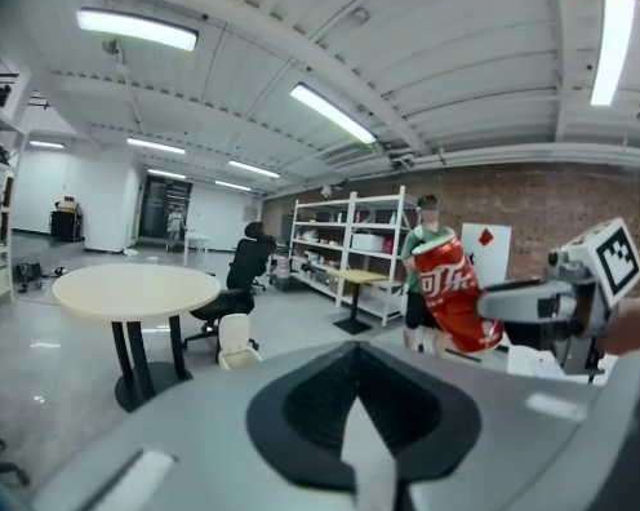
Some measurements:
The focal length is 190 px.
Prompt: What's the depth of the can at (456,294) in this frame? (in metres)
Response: about 0.158 metres

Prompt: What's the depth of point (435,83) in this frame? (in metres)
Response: about 1.282 metres

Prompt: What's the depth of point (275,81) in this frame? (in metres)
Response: about 1.731 metres

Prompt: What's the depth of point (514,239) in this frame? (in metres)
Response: about 1.633 metres

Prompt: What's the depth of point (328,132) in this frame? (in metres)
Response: about 2.754 metres

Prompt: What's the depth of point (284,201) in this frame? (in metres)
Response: about 6.262 metres

